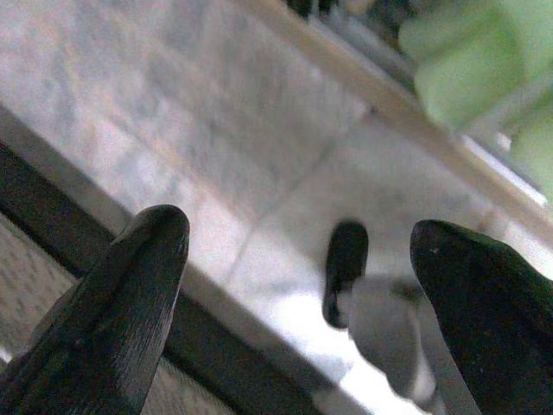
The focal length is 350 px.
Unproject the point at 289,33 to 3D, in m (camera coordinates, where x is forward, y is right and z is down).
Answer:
(0.606, 0.016, -0.299)

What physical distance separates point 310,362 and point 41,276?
0.46m

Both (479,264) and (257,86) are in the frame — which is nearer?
(479,264)

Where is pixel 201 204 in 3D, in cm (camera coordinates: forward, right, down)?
(63.7, -14.1, -0.5)

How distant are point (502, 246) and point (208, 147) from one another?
59.3 cm

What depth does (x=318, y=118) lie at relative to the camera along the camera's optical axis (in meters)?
0.61

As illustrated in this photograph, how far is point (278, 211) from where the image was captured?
62.7 cm

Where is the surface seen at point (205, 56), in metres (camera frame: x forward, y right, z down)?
(0.622, -0.132, -0.266)

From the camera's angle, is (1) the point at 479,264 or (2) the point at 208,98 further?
(2) the point at 208,98

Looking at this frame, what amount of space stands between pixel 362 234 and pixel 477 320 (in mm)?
551

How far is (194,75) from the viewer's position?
62.5 centimetres

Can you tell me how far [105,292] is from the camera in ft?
0.20

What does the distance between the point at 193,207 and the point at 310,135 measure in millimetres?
244

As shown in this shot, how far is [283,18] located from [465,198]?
1.429ft

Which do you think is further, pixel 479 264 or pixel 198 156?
pixel 198 156

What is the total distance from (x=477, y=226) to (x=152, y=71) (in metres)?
0.62

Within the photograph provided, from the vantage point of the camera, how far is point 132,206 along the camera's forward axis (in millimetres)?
640

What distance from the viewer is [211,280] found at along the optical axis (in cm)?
63.2

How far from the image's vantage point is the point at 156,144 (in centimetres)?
63.6

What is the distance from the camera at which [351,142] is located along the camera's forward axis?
0.61 m

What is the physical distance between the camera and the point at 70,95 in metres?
0.64
